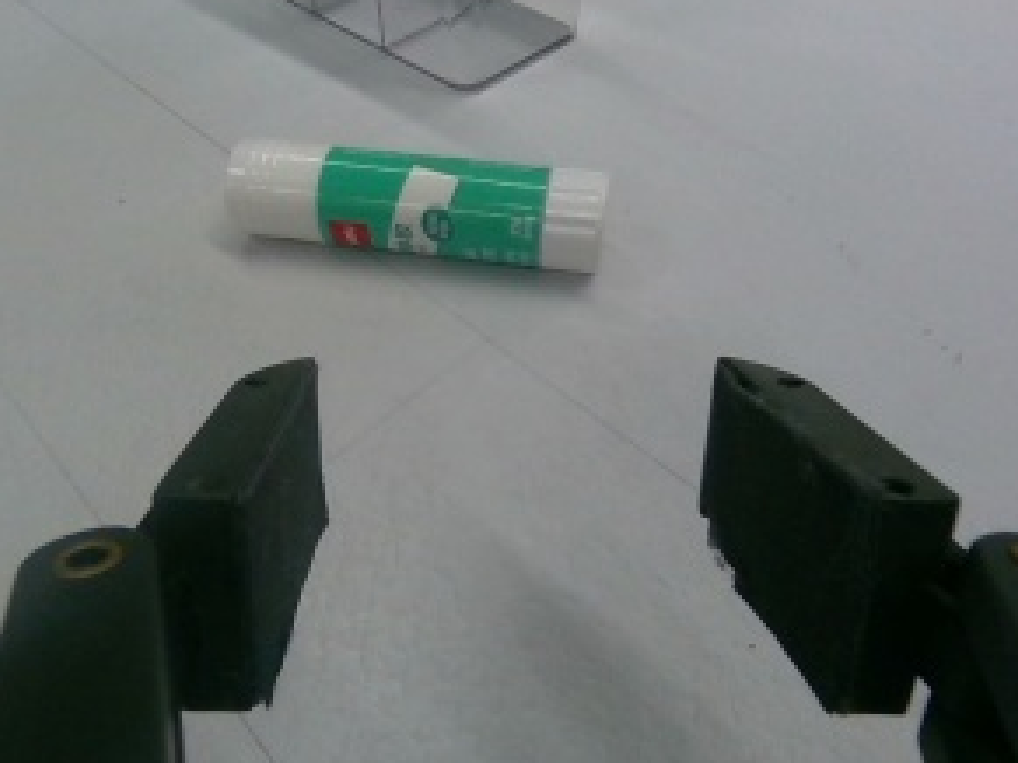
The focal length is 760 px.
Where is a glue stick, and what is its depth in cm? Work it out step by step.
Position in the image: (348, 197)
Edges: (229, 184), (598, 222)
Apparent span = sqrt((598 - 229)**2 + (222 - 184)**2) = 371 px
Real span ~ 9.4 cm
Distance = focal length * real span / apparent span = 760 * 9.4 / 371 = 19.3 cm
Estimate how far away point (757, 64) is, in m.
0.254
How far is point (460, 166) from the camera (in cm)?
18.7
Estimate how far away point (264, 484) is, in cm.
7.6
